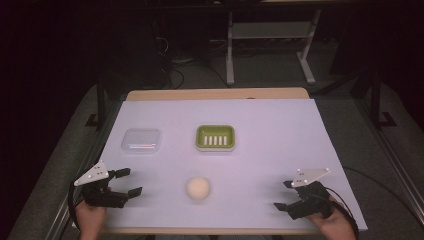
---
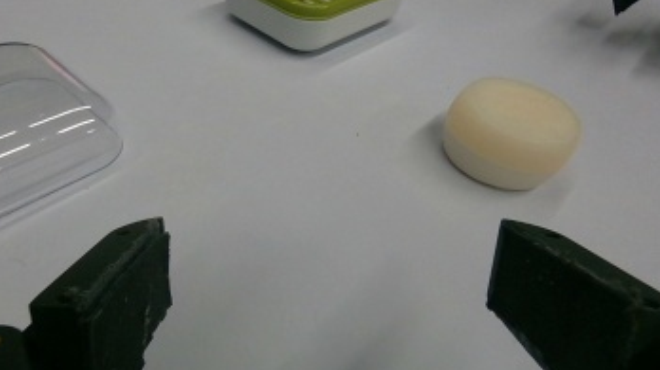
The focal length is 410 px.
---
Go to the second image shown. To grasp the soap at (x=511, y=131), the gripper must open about 7 cm.
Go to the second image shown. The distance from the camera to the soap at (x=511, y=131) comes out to 21 cm.
